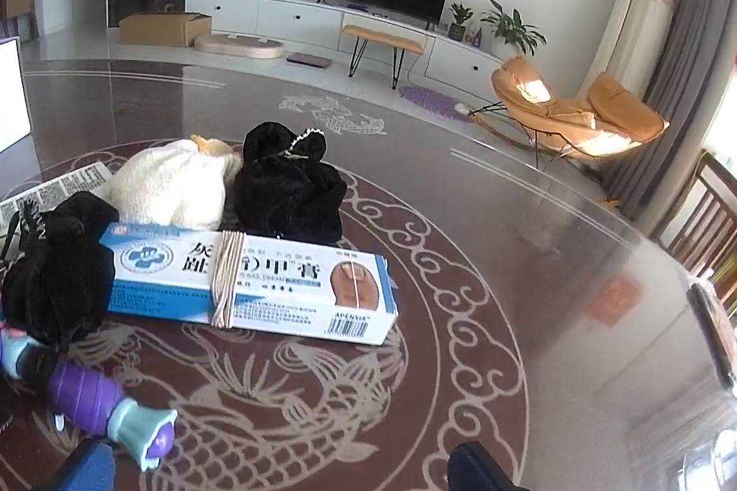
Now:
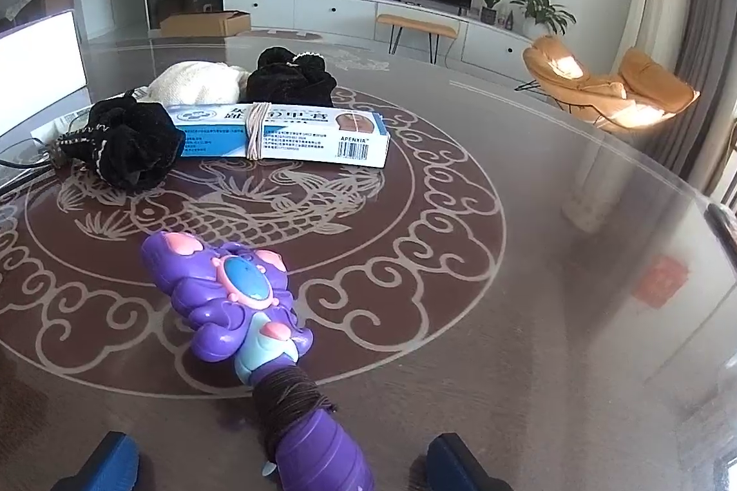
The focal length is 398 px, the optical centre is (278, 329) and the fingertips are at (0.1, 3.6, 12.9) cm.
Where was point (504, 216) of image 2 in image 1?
[526, 392]
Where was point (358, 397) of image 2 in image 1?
out of view
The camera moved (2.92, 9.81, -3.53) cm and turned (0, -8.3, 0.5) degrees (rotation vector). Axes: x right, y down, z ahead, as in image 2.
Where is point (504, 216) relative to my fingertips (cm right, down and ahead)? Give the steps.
Same point in image 1: (526, 392)
Lens distortion: too large to triangulate
Estimated depth ≈ 19.7 cm
Right of the camera ≈ 13.1 cm
Down from the camera ≈ -6.5 cm
From the fingertips = (right, down, depth) − fingertips = (13.1, -6.5, 19.7) − (0.1, 3.6, 12.9) = (13.0, -10.1, 6.8) cm
If I closed now, would that point be between the fingertips? no
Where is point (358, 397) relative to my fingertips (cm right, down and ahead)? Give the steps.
Same point in image 1: out of view, so can't triangulate
Estimated depth ≈ 13.2 cm
Right of the camera = (x − centre x) × depth / focal length = (358 − 278) × 13.2 / 398 = 2.7 cm
Down from the camera = (y − centre y) × depth / focal length = (397 − 329) × 13.2 / 398 = 2.3 cm
From the fingertips = (right, down, depth) − fingertips = (2.7, 2.3, 13.2) − (0.1, 3.6, 12.9) = (2.6, -1.3, 0.3) cm
If I closed now, would that point be between the fingertips? maybe
